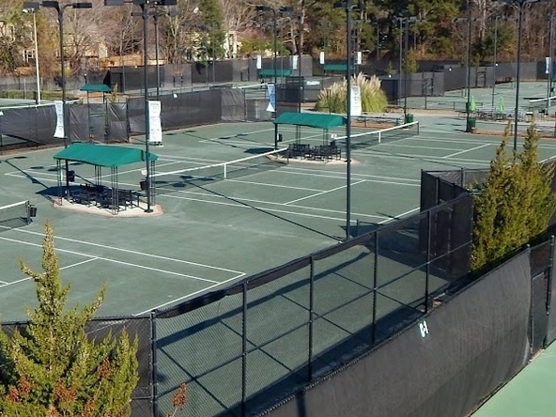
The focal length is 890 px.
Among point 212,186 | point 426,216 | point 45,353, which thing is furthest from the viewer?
point 212,186

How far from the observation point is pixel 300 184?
114 ft

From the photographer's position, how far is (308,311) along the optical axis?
43.8 ft

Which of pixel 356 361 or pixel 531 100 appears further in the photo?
pixel 531 100

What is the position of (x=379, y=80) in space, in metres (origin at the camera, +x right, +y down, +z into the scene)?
(7.25, -9.21, 64.61)

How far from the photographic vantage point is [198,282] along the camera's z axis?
21064 mm

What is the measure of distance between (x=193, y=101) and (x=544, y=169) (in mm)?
35700

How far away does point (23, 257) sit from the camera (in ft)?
76.8

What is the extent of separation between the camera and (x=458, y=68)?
3210 inches

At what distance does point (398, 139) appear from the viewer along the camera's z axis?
48032mm

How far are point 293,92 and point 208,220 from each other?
107ft

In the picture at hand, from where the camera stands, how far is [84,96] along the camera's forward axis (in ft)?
242

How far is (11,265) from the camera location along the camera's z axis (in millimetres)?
22643

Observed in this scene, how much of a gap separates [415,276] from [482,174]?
7.76 metres

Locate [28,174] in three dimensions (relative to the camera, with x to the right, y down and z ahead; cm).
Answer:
(-1075, -148, 3748)

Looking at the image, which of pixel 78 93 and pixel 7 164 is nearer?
pixel 7 164

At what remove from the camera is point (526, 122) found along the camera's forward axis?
54.3 m

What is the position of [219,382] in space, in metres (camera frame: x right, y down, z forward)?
(-0.88, 2.59, 13.22)

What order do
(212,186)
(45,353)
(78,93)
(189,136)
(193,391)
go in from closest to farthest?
(45,353), (193,391), (212,186), (189,136), (78,93)

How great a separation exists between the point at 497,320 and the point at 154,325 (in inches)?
231

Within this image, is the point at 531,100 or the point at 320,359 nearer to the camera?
the point at 320,359

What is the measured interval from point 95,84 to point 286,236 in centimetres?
5243

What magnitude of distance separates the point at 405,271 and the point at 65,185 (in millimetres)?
21117
